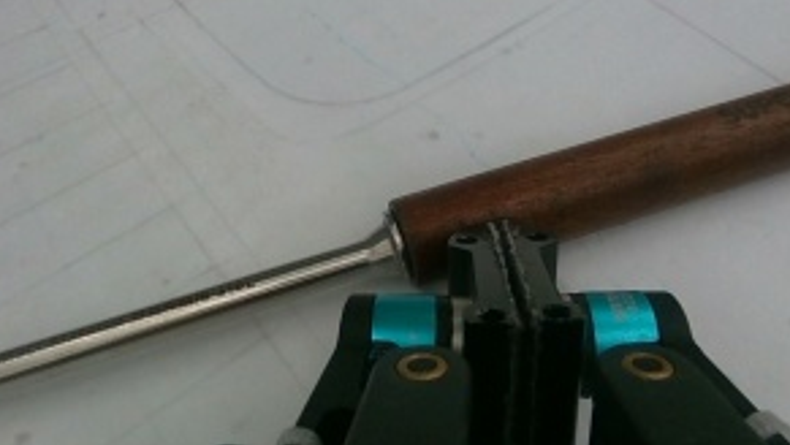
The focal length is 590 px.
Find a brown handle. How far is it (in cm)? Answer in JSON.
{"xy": [571, 191], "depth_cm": 10.0}
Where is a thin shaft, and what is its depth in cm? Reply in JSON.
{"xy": [139, 324], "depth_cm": 11.0}
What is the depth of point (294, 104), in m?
0.141
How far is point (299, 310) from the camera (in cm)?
11.3
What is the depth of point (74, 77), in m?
0.147
